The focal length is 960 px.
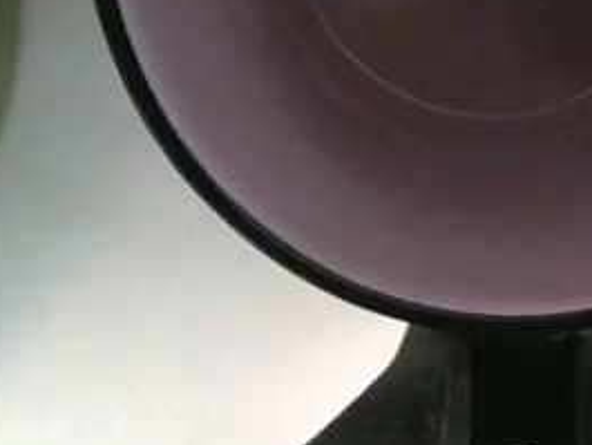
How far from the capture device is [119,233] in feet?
0.68

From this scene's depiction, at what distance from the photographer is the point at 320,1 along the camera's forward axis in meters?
0.16

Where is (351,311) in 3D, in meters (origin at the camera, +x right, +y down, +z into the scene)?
(0.012, 0.019, 0.207)

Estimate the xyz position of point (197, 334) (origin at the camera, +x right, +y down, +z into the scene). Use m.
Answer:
(-0.019, 0.023, 0.214)

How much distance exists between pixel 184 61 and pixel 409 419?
0.05 m

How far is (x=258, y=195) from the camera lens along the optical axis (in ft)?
0.37

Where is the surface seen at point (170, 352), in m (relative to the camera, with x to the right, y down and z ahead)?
(-0.025, 0.027, 0.216)

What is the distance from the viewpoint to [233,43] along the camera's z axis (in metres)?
0.13

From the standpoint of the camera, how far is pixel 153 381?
21.9 cm

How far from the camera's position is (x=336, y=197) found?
122mm

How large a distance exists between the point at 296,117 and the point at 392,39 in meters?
0.03

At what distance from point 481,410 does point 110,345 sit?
13.2cm

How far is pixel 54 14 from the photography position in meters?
0.20

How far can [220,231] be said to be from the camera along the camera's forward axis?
8.07 inches

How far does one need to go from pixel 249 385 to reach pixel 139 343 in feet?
0.08

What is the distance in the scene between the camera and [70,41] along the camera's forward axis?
0.643 feet

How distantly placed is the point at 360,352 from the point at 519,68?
7.8 cm
